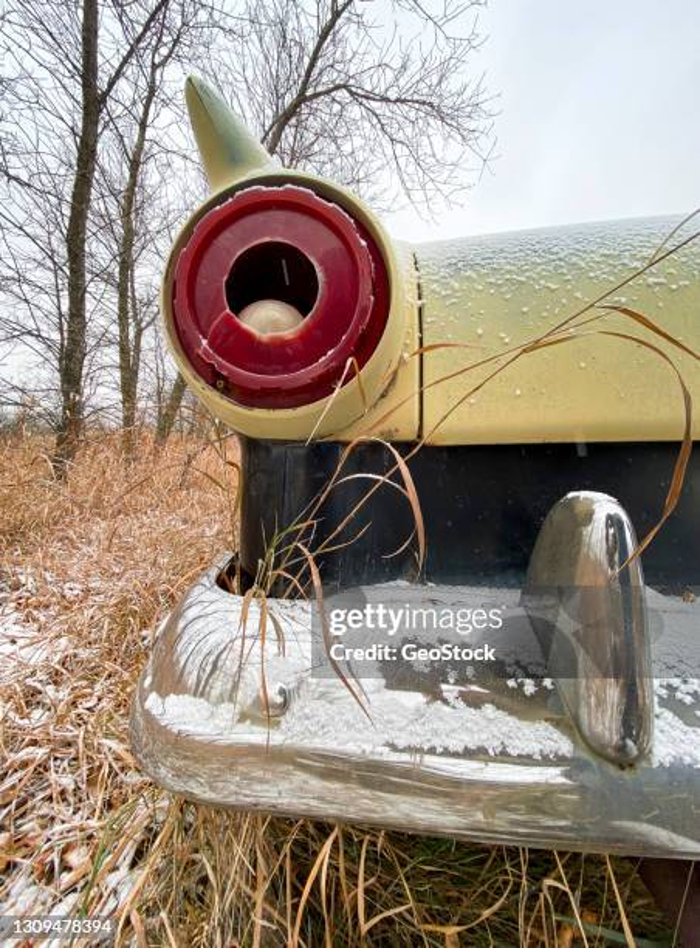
- For my lab report, what is the width of the round tail light housing at <285, 274>?
- 16.0 centimeters
